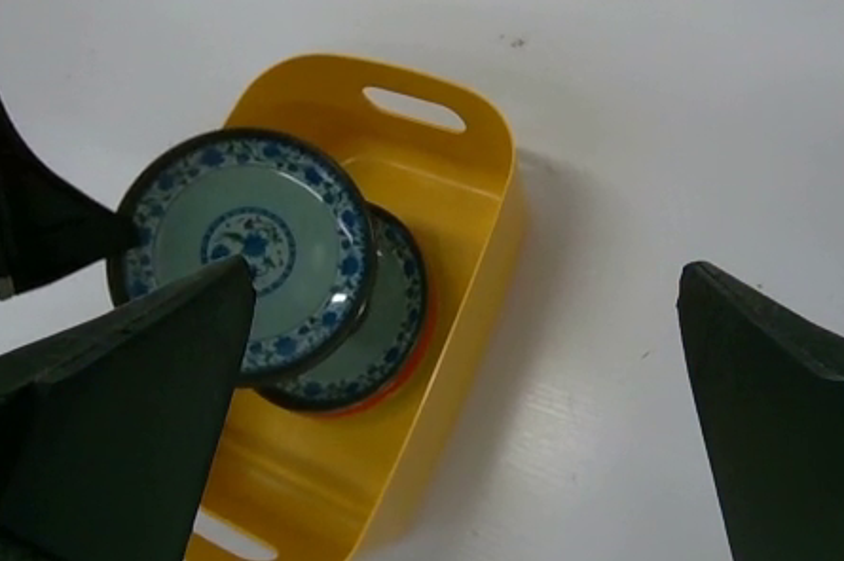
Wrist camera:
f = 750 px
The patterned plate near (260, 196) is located 32.8 cm from the end effector's fingertips.
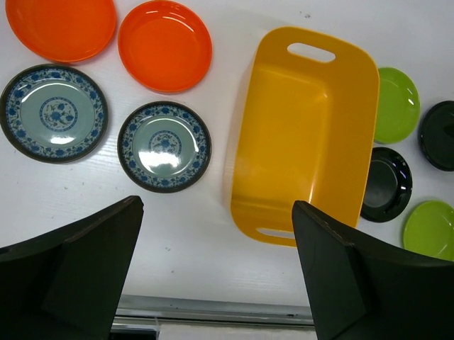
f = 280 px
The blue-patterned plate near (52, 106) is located 40.1 cm from the end effector's fingertips.
